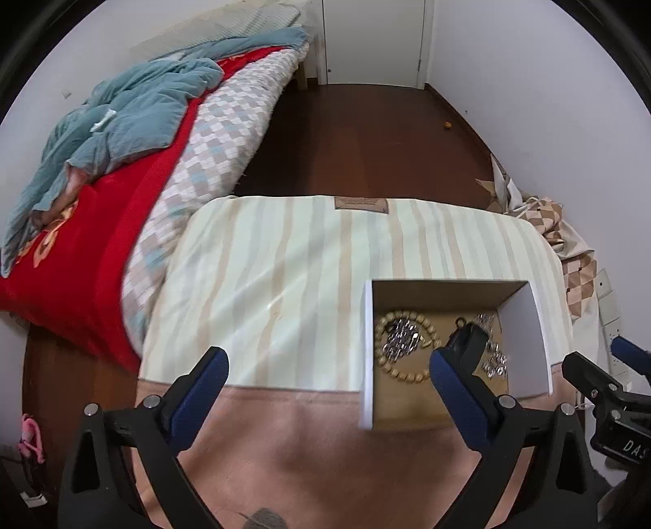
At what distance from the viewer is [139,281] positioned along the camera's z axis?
0.265 metres

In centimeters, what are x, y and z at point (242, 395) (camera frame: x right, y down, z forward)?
(-8.2, 11.5, 21.2)

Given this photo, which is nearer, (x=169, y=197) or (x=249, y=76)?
(x=169, y=197)

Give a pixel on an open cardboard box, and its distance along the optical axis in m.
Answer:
[525,338], 0.193 m

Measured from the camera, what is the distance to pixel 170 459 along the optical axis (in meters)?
0.043

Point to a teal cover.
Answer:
[134,110]

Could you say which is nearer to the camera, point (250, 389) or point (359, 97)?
point (250, 389)

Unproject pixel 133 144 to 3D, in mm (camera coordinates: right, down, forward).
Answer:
(-418, -284, 359)

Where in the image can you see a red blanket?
(81, 252)

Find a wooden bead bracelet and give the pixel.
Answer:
(407,377)

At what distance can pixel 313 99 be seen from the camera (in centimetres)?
149.5

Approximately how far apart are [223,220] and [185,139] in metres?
0.279

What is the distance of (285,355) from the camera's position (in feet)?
0.774

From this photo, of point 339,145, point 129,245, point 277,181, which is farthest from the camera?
point 339,145

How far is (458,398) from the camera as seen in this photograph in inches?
3.18

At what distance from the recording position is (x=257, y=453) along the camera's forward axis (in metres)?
0.193

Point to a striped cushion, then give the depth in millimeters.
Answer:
[293, 269], 286 millimeters

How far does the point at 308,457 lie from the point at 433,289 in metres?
0.200

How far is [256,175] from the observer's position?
1.060m

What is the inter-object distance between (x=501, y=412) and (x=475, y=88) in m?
1.712

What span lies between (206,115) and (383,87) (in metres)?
1.848

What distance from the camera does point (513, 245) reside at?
0.963ft
